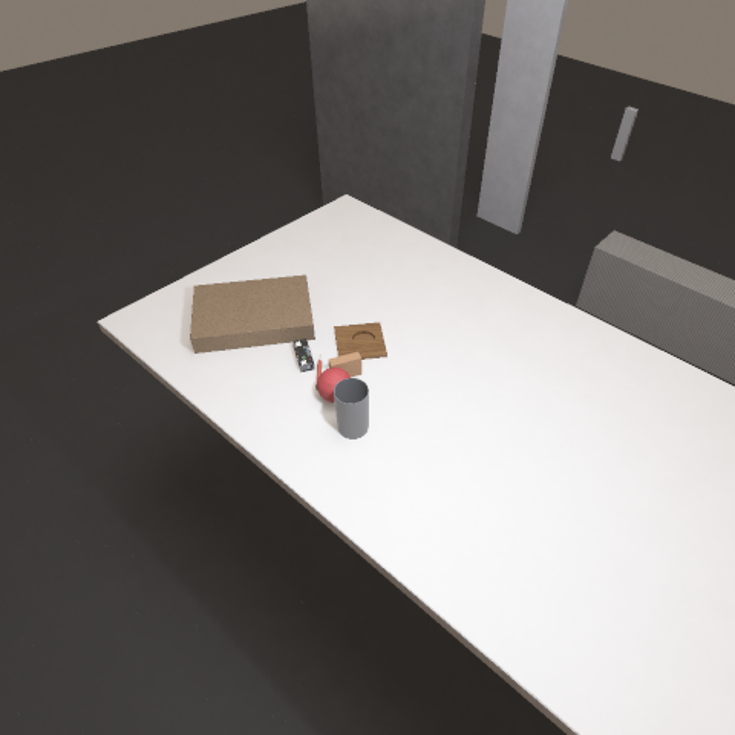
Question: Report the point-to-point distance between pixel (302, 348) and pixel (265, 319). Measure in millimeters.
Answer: 106

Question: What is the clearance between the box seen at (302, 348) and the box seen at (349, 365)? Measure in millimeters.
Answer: 35

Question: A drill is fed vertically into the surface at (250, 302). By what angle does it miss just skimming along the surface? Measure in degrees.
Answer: 90

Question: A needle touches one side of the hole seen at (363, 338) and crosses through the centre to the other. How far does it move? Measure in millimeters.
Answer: 49

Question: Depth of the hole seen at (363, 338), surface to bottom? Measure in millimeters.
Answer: 8

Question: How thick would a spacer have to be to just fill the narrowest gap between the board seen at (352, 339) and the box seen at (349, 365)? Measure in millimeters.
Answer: 23

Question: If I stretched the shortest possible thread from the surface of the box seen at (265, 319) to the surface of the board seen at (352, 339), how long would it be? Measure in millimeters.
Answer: 42

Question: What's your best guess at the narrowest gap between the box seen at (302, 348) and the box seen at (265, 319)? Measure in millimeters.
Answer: 17

